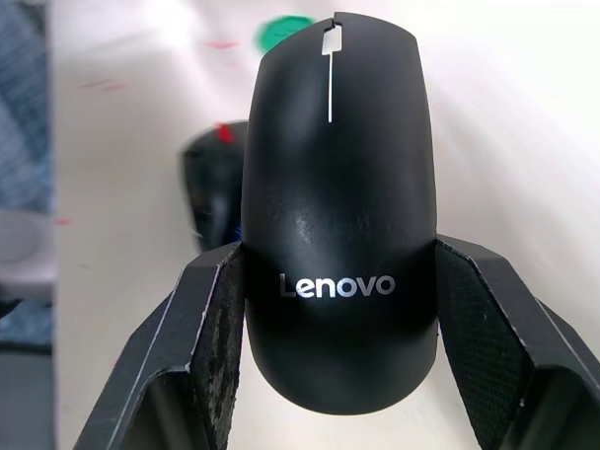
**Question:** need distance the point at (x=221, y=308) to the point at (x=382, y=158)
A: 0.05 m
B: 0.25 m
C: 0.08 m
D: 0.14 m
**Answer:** A

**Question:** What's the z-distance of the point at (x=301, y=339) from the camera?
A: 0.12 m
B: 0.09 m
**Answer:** B

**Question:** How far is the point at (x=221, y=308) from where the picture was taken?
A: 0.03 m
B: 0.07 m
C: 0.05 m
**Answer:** B

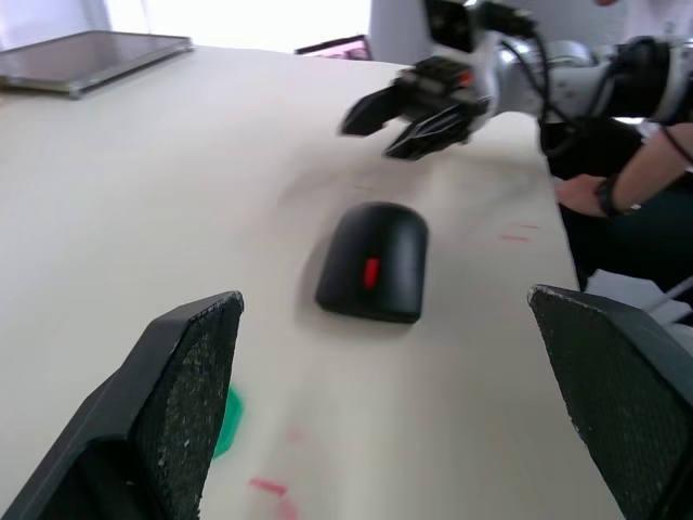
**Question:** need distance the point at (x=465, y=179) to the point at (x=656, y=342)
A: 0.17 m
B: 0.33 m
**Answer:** B

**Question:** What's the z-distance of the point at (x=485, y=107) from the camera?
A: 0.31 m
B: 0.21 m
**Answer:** A

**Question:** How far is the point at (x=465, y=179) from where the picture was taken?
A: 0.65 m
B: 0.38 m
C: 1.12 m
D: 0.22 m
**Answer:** B

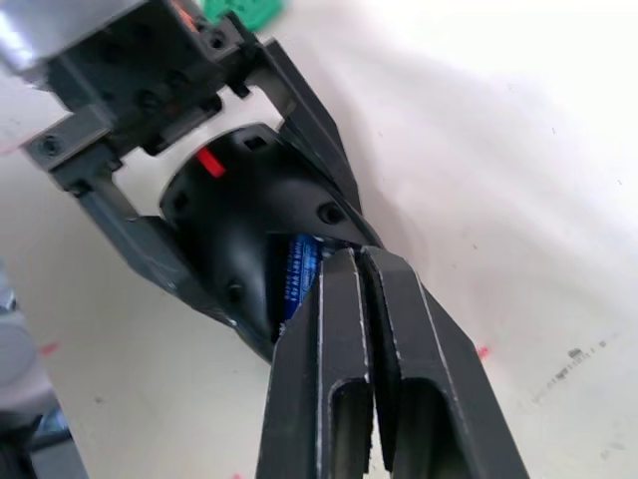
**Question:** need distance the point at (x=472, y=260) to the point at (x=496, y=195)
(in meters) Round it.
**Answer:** 0.03 m

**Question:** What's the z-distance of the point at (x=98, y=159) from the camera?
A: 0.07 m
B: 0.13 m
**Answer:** B

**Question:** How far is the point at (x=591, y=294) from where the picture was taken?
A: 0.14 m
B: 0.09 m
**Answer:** A

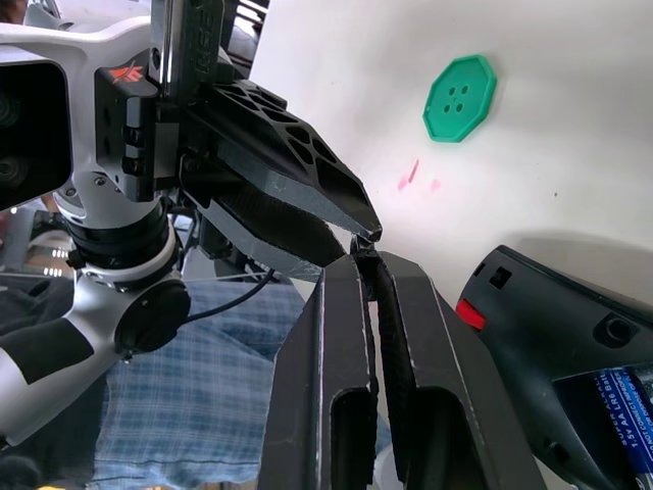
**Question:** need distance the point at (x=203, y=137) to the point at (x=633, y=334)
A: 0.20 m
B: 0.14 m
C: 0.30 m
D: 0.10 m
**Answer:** B

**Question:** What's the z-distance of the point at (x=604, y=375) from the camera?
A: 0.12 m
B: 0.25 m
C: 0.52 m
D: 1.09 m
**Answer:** A

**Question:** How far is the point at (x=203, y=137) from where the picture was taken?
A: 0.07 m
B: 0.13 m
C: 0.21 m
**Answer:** B

